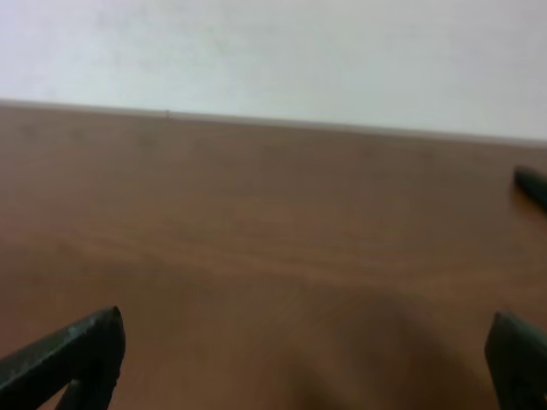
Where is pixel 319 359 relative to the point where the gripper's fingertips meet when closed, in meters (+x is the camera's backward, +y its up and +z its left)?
(-0.173, -0.078, -0.026)

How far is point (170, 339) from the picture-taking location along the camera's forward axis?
28.7 centimetres

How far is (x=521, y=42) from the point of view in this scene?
0.478 metres

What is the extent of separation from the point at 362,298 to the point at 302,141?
30.7 centimetres

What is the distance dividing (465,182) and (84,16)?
62.1 centimetres

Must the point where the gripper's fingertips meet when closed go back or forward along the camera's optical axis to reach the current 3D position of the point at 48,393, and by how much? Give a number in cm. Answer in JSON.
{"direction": "back", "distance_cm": 2.2}

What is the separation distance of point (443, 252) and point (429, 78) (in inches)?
11.94

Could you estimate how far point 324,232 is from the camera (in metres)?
0.383

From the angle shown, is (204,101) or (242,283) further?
(204,101)

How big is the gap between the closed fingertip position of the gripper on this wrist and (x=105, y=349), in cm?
4.8

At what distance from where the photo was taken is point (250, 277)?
1.101ft

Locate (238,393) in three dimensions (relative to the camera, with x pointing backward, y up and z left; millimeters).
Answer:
(-250, -126, 23)

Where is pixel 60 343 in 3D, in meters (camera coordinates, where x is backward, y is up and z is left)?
(-0.077, -0.027, 0.042)

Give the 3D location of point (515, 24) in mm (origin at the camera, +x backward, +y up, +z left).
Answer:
(-468, 245, -328)

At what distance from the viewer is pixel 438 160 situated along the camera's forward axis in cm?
50.5

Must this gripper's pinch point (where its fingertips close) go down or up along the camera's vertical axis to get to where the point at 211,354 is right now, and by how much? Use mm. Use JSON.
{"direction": "down", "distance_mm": 75}

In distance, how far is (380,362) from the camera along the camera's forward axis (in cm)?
26.2

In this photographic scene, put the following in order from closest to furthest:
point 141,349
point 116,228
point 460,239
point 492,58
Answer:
point 141,349, point 460,239, point 116,228, point 492,58

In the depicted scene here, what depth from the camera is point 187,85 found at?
626 mm

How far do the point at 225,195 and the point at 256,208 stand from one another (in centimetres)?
4.8

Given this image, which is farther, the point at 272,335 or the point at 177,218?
the point at 177,218

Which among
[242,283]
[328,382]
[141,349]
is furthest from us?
[242,283]

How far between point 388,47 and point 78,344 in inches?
21.71

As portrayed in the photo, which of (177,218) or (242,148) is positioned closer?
(177,218)

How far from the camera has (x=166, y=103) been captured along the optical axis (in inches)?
25.66

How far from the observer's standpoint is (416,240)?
368 mm

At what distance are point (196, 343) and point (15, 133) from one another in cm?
50.6
